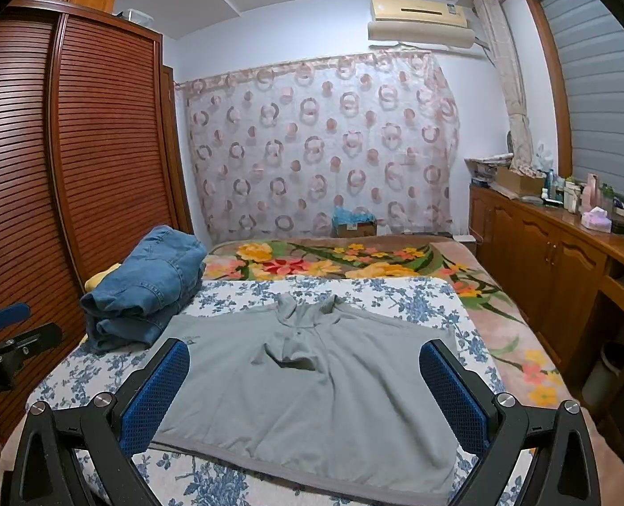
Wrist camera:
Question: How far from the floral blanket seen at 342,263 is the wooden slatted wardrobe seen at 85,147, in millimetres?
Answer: 1159 millimetres

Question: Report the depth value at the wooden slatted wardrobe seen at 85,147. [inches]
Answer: The wooden slatted wardrobe seen at 85,147 sits about 28.4 inches away.

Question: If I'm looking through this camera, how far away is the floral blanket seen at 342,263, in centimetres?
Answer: 116.4 centimetres from the camera.

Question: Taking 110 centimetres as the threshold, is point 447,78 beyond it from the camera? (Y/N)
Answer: Y

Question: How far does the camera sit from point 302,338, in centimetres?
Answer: Roughly 30.3 centimetres.

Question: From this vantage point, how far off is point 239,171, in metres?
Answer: It's about 2.092 metres away.

